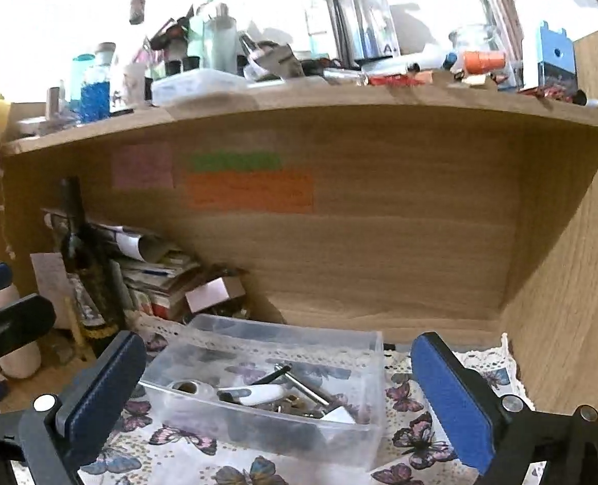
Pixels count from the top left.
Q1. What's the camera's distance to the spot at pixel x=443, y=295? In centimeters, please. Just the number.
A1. 45.9

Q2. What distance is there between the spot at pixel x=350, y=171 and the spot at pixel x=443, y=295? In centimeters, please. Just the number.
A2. 23.9

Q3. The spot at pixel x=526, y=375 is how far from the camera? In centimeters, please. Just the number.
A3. 30.1

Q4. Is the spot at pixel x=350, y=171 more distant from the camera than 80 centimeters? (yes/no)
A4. No.

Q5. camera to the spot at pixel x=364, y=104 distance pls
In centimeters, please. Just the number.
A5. 21.4

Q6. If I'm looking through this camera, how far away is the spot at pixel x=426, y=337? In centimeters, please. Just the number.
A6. 10.3

